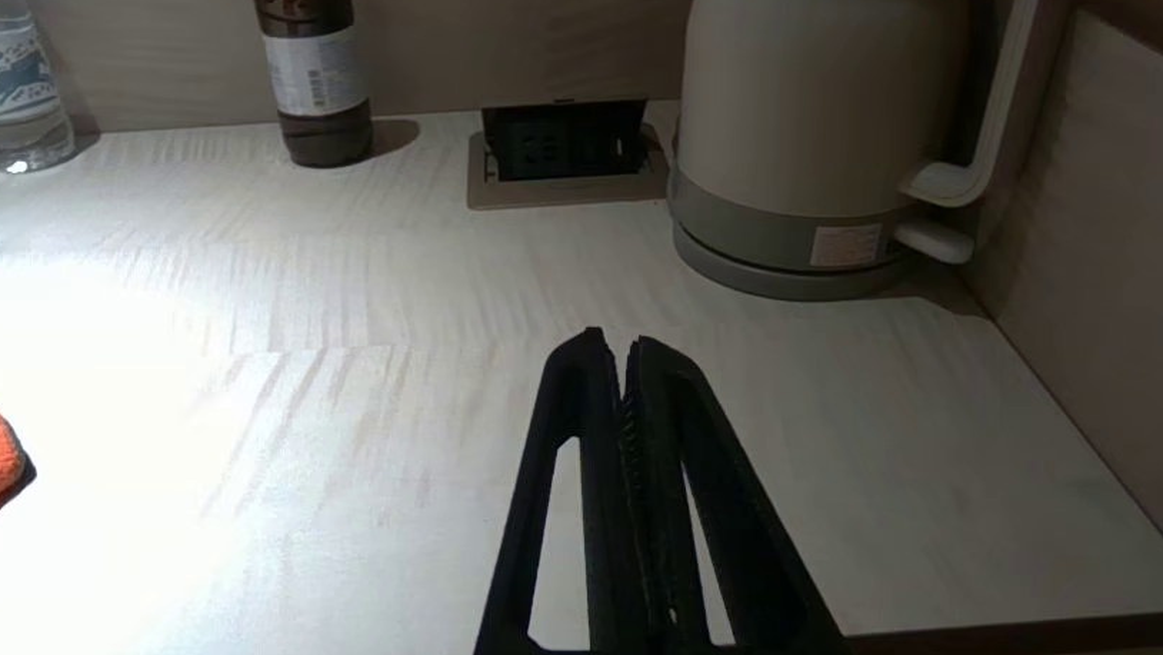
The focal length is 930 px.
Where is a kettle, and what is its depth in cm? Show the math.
Position in the image: (815, 183)
Opposite edges: (685, 67), (1023, 114)
Span in the image = sqrt((1023 - 685)^2 + (114 - 67)^2) = 341 px
True span: about 16.7 cm
Distance = focal length * true span / span in the image = 930 * 16.7 / 341 = 45.5 cm
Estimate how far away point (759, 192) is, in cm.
46.9
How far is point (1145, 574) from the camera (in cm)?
35.0
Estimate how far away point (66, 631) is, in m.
0.34
